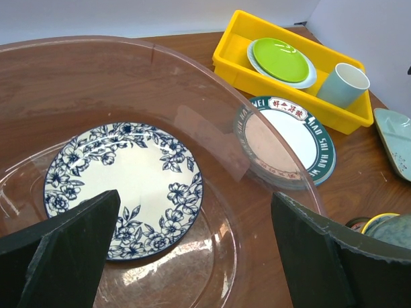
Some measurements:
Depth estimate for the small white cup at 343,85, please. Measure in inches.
About 21.0 in from the camera.
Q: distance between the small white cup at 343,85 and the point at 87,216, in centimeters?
56.5 cm
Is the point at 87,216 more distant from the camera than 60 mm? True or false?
True
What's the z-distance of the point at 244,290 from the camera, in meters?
Around 0.357 m.
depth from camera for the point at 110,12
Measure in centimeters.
55.8 cm from the camera.
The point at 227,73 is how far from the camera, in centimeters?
About 55.8 cm.
